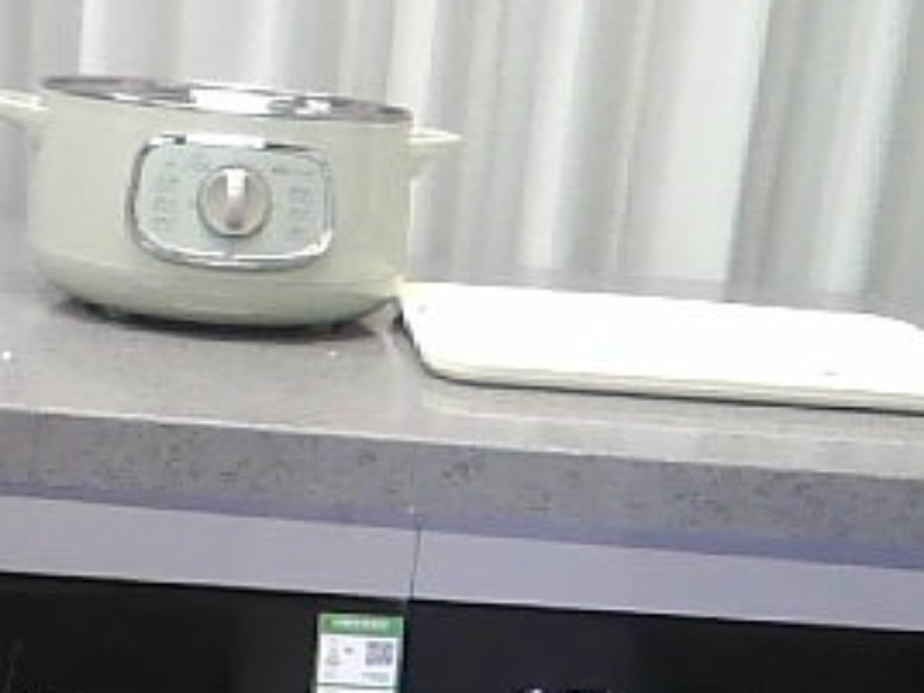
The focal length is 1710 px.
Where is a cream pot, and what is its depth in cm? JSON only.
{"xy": [187, 198], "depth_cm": 97.0}
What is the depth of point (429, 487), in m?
0.841
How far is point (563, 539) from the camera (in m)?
0.860
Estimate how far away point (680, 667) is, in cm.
89.4
